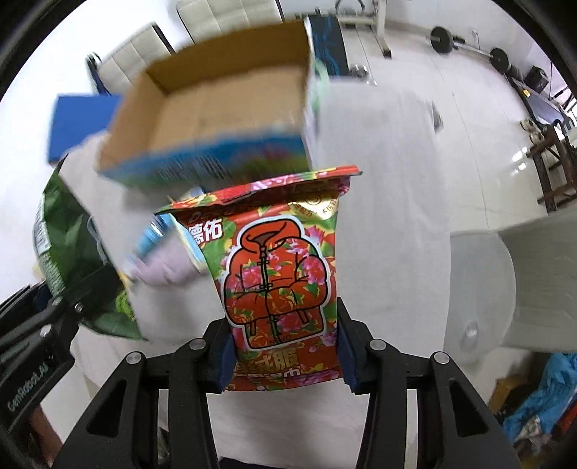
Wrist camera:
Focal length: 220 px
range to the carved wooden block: carved wooden block not found
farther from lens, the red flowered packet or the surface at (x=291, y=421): the surface at (x=291, y=421)
